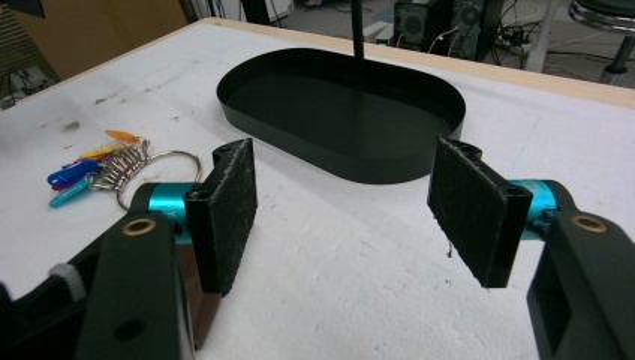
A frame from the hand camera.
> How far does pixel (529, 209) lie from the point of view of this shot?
Approximately 75 mm.
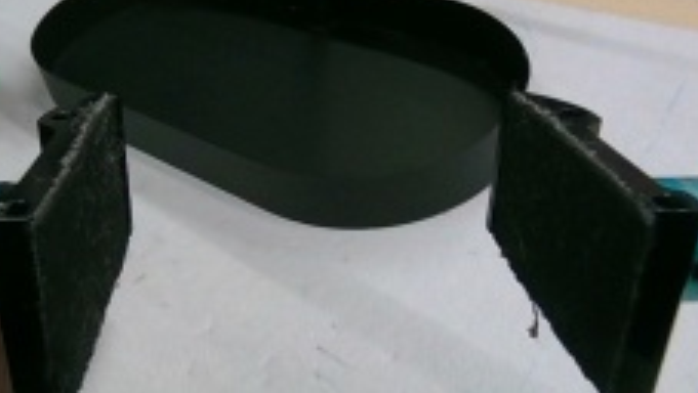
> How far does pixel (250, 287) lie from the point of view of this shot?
Approximately 266 mm.
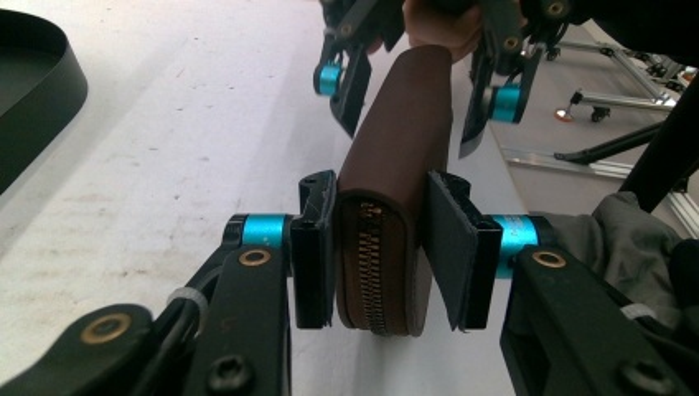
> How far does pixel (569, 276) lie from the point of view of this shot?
Approximately 67 mm.
